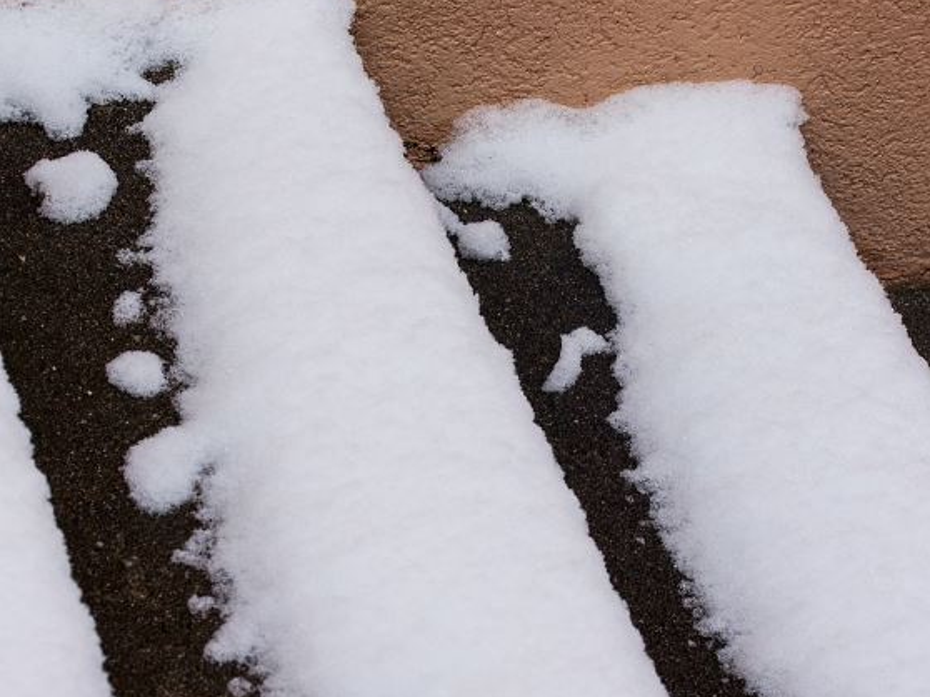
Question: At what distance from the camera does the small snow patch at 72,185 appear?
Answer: 137.3 cm

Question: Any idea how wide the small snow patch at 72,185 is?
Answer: 6.0 cm

